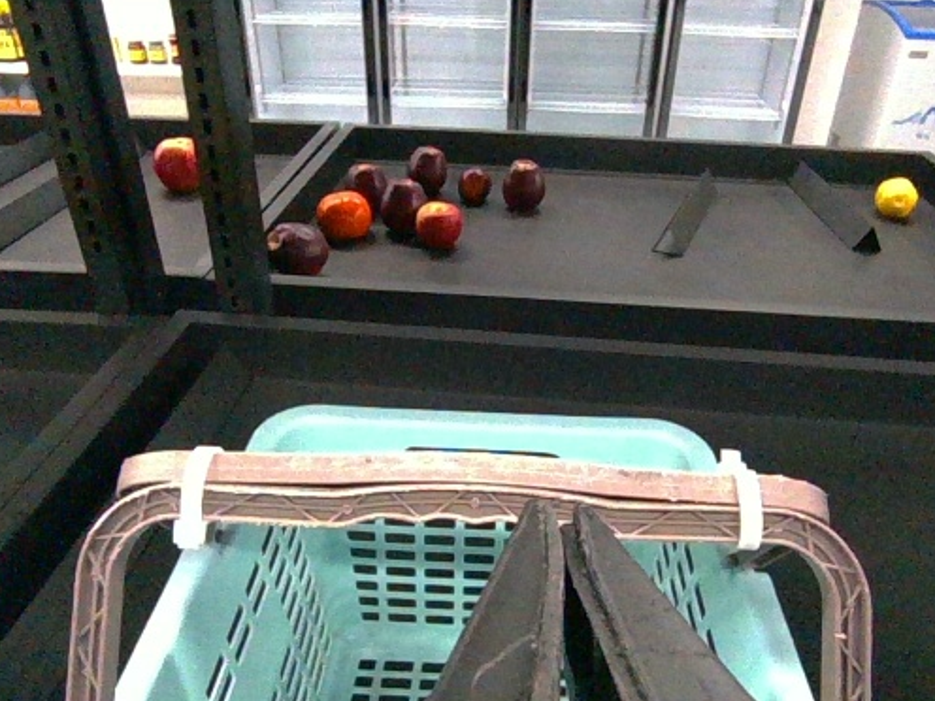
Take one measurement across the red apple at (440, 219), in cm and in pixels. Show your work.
Physical size ≈ 7.5 cm
Endpoints: (440, 202), (440, 249)
Apparent size = 249 - 202 = 47 px
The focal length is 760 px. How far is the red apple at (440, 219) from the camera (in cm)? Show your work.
Distance from the camera = focal length * physical size / apparent size = 760 * 7.5 / 47 = 121.3 cm
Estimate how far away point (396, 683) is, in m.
0.540
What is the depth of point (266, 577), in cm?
43.6
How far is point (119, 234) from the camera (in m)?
0.837
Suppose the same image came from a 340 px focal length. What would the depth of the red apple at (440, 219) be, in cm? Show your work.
Distance from the camera = focal length * physical size / apparent size = 340 * 7.5 / 47 = 54.3 cm
